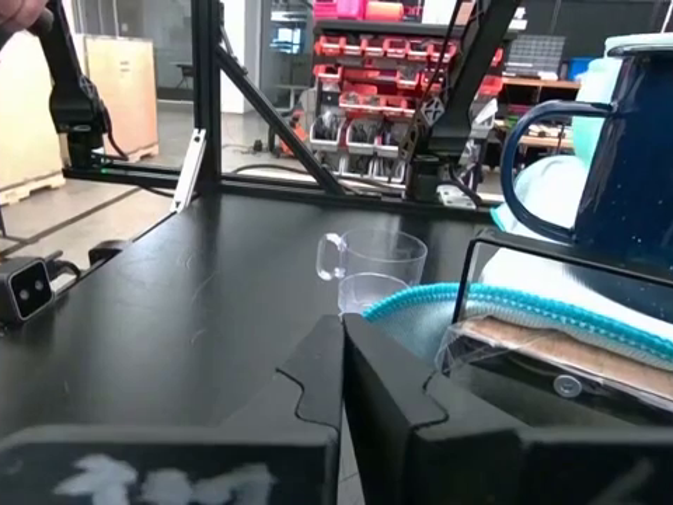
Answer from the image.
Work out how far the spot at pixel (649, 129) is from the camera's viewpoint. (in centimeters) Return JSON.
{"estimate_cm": 16.8}
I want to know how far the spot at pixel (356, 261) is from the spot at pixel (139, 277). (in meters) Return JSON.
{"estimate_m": 0.245}
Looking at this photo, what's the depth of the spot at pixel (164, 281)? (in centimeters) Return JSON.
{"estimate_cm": 46.5}
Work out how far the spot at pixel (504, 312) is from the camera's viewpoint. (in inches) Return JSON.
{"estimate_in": 6.1}
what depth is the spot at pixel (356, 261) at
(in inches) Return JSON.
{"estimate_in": 14.7}
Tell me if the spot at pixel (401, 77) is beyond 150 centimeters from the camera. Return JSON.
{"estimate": true}
